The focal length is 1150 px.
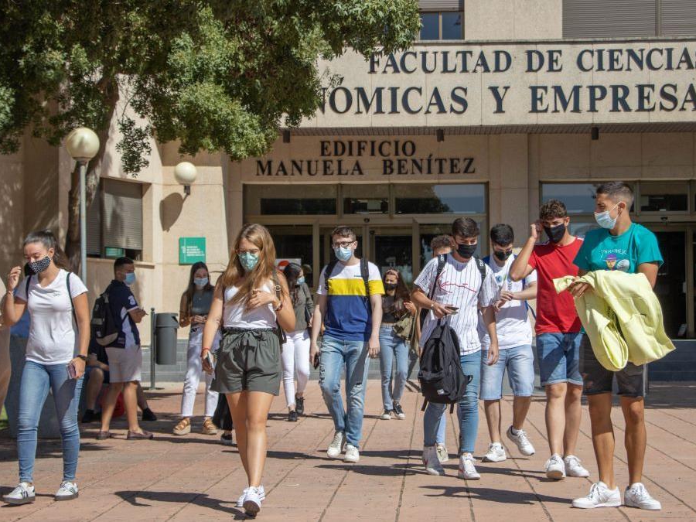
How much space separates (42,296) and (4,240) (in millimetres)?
11362

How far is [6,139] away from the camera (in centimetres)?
1316

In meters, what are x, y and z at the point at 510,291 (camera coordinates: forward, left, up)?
(8.97, -1.27, -0.24)

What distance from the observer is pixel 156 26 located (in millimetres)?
10883

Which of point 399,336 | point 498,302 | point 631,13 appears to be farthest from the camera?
point 631,13

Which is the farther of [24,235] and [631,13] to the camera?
[631,13]

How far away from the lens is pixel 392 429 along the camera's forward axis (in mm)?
11981

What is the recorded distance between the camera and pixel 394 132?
22.2m

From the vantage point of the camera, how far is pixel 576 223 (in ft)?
75.2

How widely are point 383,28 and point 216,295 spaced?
5861 mm

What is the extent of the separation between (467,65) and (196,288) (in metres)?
10.6

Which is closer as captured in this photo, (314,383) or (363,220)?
(314,383)

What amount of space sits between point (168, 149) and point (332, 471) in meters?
14.5

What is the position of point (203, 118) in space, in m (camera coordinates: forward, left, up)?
(13.22, 1.68, 1.64)

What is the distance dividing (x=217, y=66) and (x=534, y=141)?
10.9m

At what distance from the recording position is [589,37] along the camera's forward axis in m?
22.4

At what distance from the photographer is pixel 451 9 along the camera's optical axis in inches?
886

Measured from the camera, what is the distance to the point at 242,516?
675 centimetres

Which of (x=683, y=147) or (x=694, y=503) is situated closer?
(x=694, y=503)

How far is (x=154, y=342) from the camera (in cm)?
1665

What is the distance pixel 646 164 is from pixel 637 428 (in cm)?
1690

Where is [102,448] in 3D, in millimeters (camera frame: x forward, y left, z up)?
(10535, 2262, -1724)

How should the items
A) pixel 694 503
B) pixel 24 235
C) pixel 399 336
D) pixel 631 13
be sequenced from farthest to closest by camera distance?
pixel 631 13 → pixel 24 235 → pixel 399 336 → pixel 694 503
